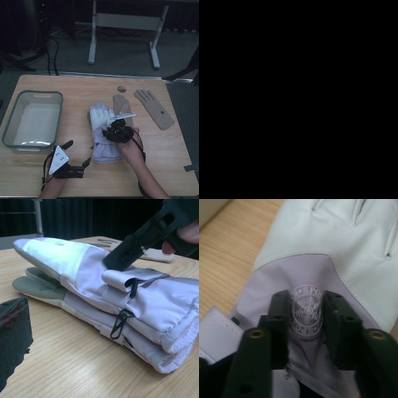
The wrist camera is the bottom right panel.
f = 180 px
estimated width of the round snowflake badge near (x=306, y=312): 0.7 inches
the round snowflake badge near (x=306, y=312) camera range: 4.0 inches
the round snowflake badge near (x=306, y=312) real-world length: 1.2 inches
